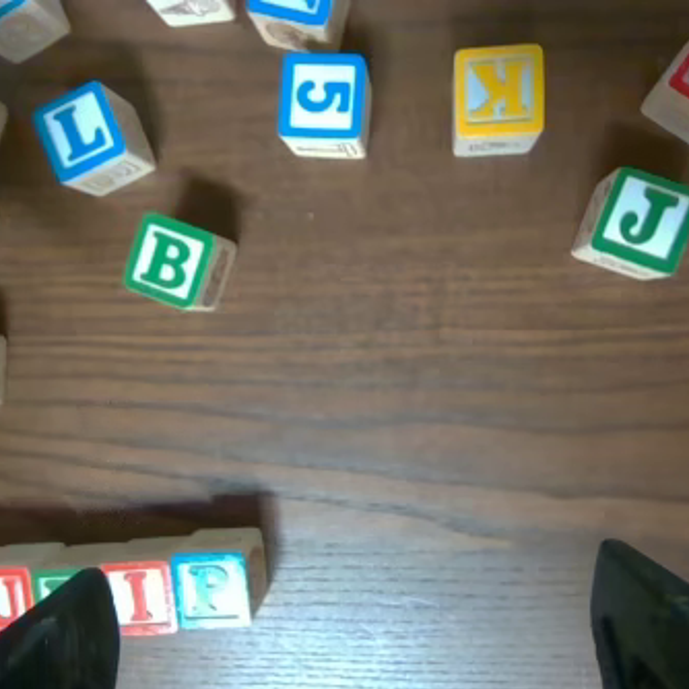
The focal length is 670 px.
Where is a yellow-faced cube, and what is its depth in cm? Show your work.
Pixel: (498, 71)
Opposite edges: (454, 100), (543, 100)
Size in pixels = 543 - 454 = 89 px
Physical size ≈ 3.0 cm
Distance = focal length · physical size / size in pixels = 670 · 3.0 / 89 = 22.6 cm
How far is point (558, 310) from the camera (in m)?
0.263
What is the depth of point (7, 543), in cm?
30.4
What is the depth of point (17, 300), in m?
0.294
